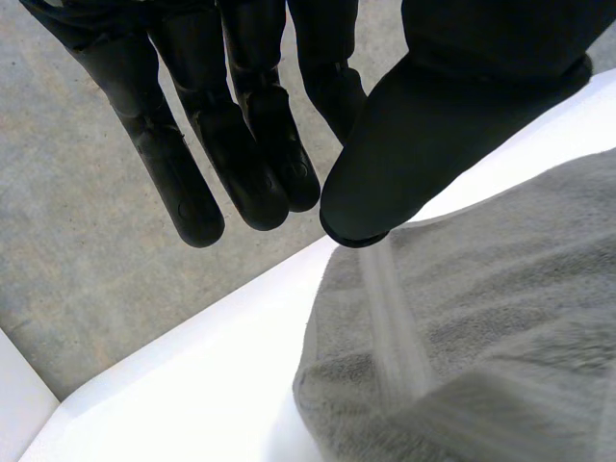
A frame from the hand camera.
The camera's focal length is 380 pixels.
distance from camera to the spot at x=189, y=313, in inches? 26.3 in
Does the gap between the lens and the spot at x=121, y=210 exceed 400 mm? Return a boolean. true
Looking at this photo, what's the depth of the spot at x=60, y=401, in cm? 62.0 cm
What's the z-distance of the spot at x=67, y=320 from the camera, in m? 0.619 m
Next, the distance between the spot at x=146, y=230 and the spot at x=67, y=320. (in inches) 7.6 in
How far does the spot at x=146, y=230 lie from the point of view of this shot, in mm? 638 mm
